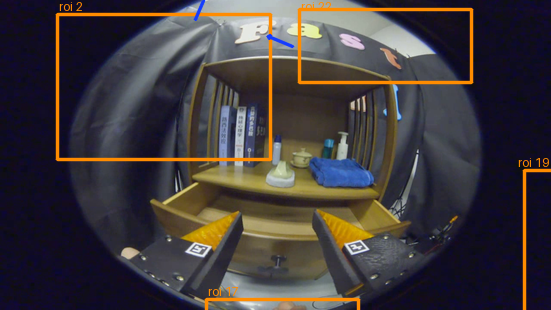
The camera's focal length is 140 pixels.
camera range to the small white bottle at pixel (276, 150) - 55.6 centimetres
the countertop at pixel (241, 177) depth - 38.7 centimetres
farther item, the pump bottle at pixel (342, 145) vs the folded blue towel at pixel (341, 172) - the pump bottle
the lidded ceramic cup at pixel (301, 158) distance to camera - 54.1 centimetres
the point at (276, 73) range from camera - 38.4 centimetres
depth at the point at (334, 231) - 9.7 centimetres
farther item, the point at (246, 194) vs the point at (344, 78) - the point at (246, 194)
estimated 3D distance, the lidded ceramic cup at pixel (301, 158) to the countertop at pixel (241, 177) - 25.5 centimetres
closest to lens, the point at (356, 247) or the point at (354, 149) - the point at (356, 247)
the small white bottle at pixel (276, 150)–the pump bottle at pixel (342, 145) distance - 27.8 centimetres
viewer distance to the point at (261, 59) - 28.9 centimetres
